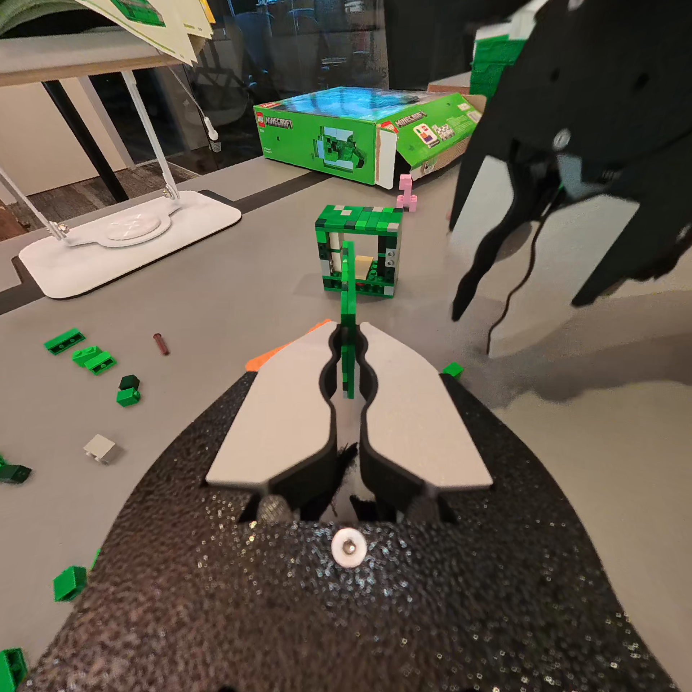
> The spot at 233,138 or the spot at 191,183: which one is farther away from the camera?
The spot at 233,138 is further away.
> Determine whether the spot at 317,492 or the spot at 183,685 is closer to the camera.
The spot at 183,685 is closer.
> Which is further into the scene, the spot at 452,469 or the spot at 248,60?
The spot at 248,60, it's more distant.
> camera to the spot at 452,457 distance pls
It's 0.069 meters away.
